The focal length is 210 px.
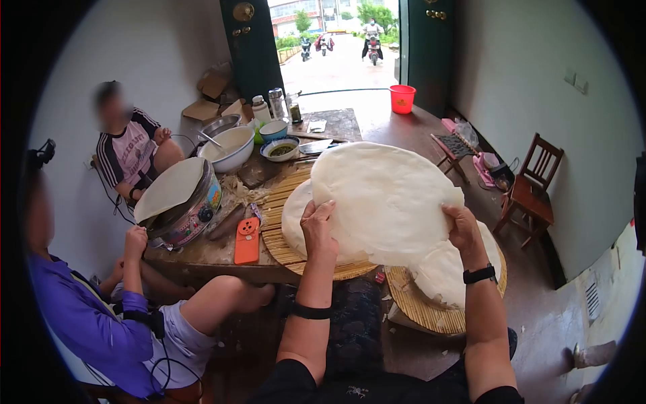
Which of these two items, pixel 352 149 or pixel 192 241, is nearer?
pixel 352 149

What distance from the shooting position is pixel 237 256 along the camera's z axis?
1.765ft

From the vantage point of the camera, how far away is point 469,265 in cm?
34.3

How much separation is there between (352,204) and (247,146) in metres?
0.670

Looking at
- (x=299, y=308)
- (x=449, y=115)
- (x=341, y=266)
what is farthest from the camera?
(x=449, y=115)

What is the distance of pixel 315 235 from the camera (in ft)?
1.138

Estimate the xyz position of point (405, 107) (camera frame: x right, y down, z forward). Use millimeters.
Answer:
(690, -990, 1879)

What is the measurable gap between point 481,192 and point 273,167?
50.93 inches

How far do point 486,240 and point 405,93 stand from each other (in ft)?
5.735

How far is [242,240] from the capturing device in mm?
572

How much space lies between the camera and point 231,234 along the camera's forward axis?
59.9 cm

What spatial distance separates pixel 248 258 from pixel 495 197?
4.700 ft

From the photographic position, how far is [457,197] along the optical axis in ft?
1.404

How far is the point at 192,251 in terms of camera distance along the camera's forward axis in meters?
0.560

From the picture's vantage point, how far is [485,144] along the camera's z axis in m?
1.330

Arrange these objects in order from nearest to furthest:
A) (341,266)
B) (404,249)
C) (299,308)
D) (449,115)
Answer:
1. (299,308)
2. (404,249)
3. (341,266)
4. (449,115)

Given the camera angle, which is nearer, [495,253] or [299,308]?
[299,308]

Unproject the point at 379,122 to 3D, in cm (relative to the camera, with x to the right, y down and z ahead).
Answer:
(42.3, -82.5, 194.2)

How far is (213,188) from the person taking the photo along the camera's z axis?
2.045 feet

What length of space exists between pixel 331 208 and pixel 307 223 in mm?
53

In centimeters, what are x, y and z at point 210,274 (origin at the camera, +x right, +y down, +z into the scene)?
(-49.1, 27.3, 65.8)

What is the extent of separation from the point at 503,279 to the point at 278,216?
0.850 m
